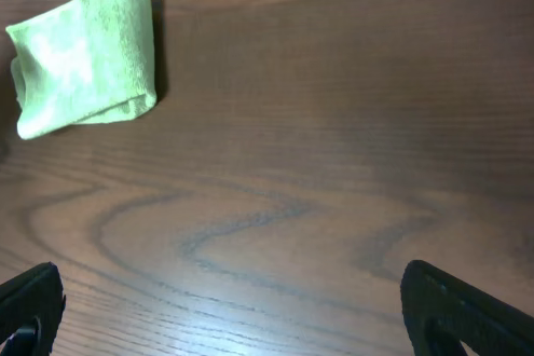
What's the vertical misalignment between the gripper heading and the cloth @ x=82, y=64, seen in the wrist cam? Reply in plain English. The cloth @ x=82, y=64 is 0.7 inches up.
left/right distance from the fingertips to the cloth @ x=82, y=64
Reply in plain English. Estimate: 5.4 inches left.
